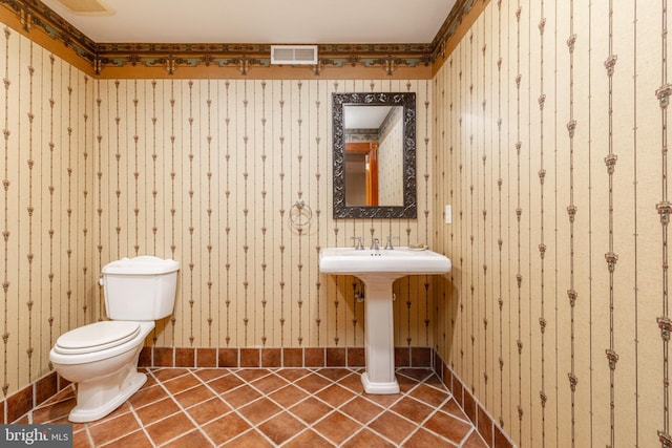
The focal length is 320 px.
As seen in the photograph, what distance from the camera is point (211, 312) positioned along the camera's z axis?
2.38 m

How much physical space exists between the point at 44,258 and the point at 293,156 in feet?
5.47

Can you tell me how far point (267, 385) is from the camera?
2.12 metres

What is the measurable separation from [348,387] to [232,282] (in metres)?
1.09

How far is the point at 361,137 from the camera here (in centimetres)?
235

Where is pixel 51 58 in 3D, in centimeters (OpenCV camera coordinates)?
(-177, -103, 200)

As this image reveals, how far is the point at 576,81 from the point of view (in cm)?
103

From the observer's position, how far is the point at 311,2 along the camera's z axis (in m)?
1.87

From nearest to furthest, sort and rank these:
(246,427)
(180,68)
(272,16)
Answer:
(246,427) < (272,16) < (180,68)

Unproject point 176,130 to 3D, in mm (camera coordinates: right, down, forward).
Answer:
(-1161, -682, 2346)

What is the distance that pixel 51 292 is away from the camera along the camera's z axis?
6.57 feet

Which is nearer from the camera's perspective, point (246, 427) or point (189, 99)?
point (246, 427)

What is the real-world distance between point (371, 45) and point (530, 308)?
2.02 m

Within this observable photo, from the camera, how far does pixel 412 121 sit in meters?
2.36

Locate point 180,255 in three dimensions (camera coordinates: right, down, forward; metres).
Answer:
(-1.15, 0.23, 2.36)

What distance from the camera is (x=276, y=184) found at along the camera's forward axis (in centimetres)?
237

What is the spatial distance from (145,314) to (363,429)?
1.57 m

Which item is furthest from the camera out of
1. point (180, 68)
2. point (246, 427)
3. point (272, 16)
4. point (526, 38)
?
point (180, 68)

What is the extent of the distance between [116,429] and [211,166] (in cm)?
166

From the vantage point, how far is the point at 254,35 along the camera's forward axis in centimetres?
221

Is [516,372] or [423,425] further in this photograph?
[423,425]

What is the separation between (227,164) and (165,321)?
1.25 m

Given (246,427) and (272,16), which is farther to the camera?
(272,16)
